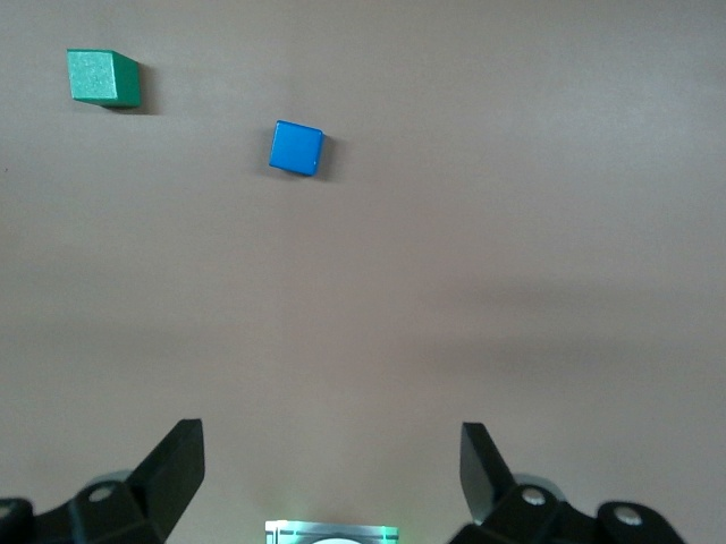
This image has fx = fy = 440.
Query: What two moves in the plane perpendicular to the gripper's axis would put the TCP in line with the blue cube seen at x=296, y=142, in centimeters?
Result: Shift 6.1 cm to the left and 16.5 cm up.
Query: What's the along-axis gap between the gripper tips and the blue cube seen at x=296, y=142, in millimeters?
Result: I'd say 333 mm.
